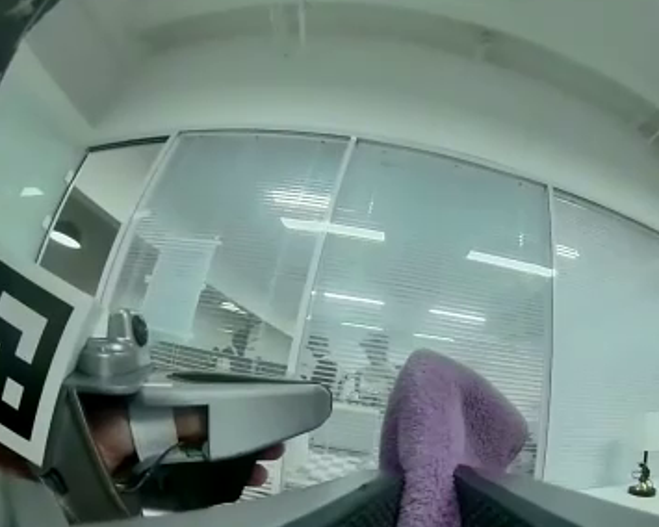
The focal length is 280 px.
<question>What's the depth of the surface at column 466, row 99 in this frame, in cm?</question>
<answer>Maybe 155.5 centimetres.</answer>
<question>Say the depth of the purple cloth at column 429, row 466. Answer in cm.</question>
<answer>The camera is 7.8 centimetres from the purple cloth at column 429, row 466.</answer>
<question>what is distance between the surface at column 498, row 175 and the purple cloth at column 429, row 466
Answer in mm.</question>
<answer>Straight line: 1614 millimetres.</answer>
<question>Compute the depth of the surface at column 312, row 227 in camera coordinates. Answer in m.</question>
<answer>It's 1.340 metres away.</answer>
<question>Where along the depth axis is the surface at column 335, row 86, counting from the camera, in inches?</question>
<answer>The surface at column 335, row 86 sits about 66.6 inches away.</answer>
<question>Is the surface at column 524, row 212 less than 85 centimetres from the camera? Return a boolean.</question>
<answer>False</answer>
